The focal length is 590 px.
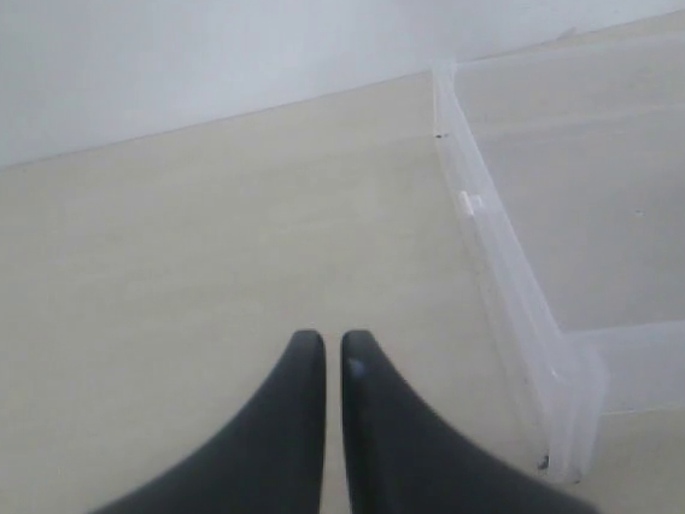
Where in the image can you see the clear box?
(517,276)

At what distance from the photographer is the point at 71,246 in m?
0.48

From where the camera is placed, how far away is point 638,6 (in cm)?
61.5

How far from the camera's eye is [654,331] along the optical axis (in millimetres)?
270

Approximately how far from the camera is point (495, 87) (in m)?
0.48

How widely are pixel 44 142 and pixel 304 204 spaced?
0.941 feet

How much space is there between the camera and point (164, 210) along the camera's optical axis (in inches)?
19.84

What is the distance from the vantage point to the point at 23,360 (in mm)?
386

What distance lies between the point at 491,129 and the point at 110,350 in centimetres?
34.2

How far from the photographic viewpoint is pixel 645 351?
0.28 metres

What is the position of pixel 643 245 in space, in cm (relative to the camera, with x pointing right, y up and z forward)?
(18.9, 0.7, 37.9)

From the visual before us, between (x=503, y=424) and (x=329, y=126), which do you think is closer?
(x=503, y=424)

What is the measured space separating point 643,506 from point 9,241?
48.8cm

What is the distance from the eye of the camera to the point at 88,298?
0.43 m

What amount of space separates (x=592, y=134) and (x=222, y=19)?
337 mm

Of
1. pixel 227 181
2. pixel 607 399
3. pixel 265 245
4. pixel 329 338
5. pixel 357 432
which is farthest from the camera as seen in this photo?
pixel 227 181

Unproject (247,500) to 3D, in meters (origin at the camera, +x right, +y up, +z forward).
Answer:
(-0.009, -0.023, 0.058)

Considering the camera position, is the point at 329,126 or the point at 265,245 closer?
the point at 265,245
